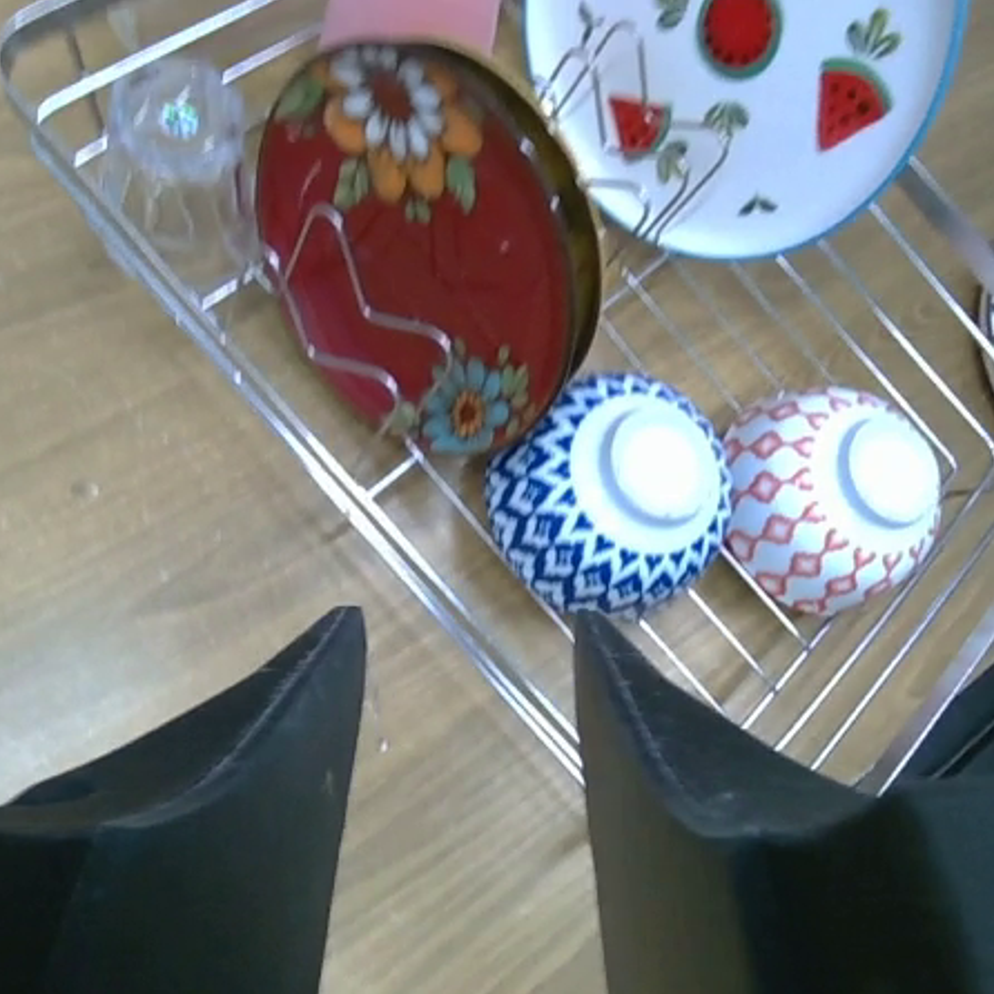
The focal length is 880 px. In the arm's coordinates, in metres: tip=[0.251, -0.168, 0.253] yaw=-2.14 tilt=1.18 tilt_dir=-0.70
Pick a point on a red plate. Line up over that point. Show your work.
Red plate: pixel (393, 134)
Where the gripper would land: (318, 716)
Gap right in the image ≈ 0.003 m
Gap up in the image ≈ 0.203 m
Image right, in the arm's axes = (cos(yaw), sin(yaw)) = (cos(-2.14), sin(-2.14)) = (-0.539, -0.842)
Image up, in the arm's axes = (-sin(yaw), cos(yaw)) = (0.842, -0.539)
Move = gap right * image right + gap up * image up = 0.003 * (-0.539, -0.842) + 0.203 * (0.842, -0.539) = (0.169, -0.112) m
Goal = tip + move = (0.251, -0.168) + (0.169, -0.112) = (0.420, -0.280) m
Distance to move = sqrt(0.169^2 + (-0.112)^2) = 0.203 m
Lined up to begin with (within 0.02 m)? 0.203 >= 0.02, so no
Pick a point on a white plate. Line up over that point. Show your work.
White plate: pixel (745, 56)
Where the gripper would land: (318, 716)
Gap right in the image ≈ 0.162 m
Gap up in the image ≈ 0.287 m
Image right, in the arm's axes = (cos(yaw), sin(yaw)) = (cos(-2.14), sin(-2.14)) = (-0.539, -0.842)
Image up, in the arm's axes = (-sin(yaw), cos(yaw)) = (0.842, -0.539)
Move = gap right * image right + gap up * image up = 0.162 * (-0.539, -0.842) + 0.287 * (0.842, -0.539) = (0.154, -0.291) m
Goal = tip + move = (0.251, -0.168) + (0.154, -0.291) = (0.405, -0.459) m
Distance to move = sqrt(0.154^2 + (-0.291)^2) = 0.329 m
Lined up to begin with (within 0.02 m)? 0.329 >= 0.02, so no
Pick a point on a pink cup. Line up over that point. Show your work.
Pink cup: pixel (451, 7)
Where the gripper would land: (318, 716)
Gap right in the image ≈ 0.022 m
Gap up in the image ≈ 0.257 m
Image right, in the arm's axes = (cos(yaw), sin(yaw)) = (cos(-2.14), sin(-2.14)) = (-0.539, -0.842)
Image up, in the arm's axes = (-sin(yaw), cos(yaw)) = (0.842, -0.539)
Move = gap right * image right + gap up * image up = 0.022 * (-0.539, -0.842) + 0.257 * (0.842, -0.539) = (0.205, -0.157) m
Goal = tip + move = (0.251, -0.168) + (0.205, -0.157) = (0.456, -0.325) m
Distance to move = sqrt(0.205^2 + (-0.157)^2) = 0.258 m
Lined up to begin with (within 0.02 m)? 0.258 >= 0.02, so no
